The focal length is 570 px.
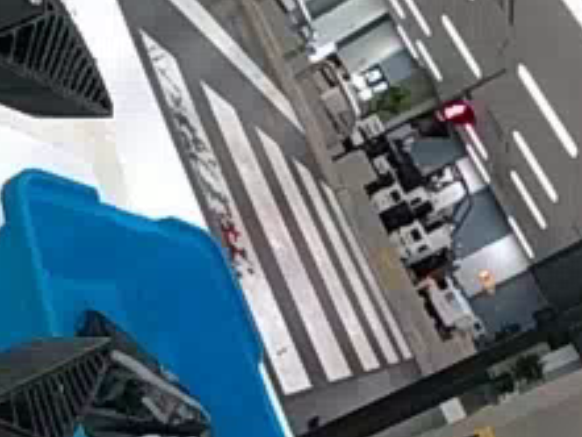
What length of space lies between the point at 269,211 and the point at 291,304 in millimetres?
803

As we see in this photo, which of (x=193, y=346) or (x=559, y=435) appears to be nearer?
(x=193, y=346)

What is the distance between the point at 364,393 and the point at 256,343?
363.0 centimetres

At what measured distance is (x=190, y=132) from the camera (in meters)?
3.29

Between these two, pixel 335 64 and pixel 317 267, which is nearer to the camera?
pixel 317 267

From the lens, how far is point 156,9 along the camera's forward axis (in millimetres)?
3978

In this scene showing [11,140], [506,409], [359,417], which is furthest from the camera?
[506,409]

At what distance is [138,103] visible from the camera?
728 mm

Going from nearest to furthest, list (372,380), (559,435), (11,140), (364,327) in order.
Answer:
(11,140) → (559,435) → (372,380) → (364,327)

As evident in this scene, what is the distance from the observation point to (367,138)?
24.850 ft

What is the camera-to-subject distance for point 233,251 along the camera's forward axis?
2990 millimetres

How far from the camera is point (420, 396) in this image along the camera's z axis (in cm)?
161.9

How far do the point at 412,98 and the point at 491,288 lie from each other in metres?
3.24

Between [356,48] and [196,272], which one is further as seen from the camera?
[356,48]

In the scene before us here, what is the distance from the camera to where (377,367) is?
466.3 cm

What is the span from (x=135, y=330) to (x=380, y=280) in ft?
22.23

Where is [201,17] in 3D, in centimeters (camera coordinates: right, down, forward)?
(-80.6, -181.7, 518.4)

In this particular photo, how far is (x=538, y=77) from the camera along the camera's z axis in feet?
20.01

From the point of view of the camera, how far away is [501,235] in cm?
851.5

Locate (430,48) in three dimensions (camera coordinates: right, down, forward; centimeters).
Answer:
(176.8, -215.3, 722.1)

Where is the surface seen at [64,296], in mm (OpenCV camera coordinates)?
(-163, 56, 414)

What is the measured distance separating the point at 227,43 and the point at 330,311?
3.00 meters
